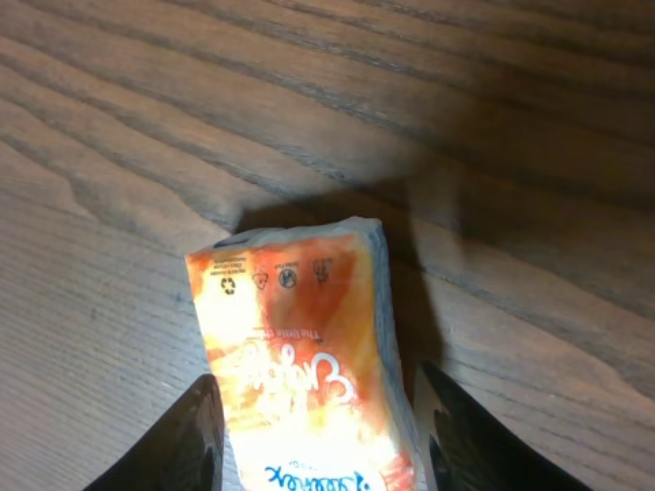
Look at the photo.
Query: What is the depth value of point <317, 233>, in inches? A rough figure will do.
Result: It's about 4 inches away.
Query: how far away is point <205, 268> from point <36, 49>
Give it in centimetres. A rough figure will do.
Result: The distance is about 10 centimetres.
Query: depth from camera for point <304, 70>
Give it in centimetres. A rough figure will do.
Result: 12 centimetres from the camera.
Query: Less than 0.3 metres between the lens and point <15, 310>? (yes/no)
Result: Yes
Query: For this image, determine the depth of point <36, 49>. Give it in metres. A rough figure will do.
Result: I'd estimate 0.14 metres.
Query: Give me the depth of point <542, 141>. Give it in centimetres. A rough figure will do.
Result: Point <542, 141> sits about 11 centimetres away.
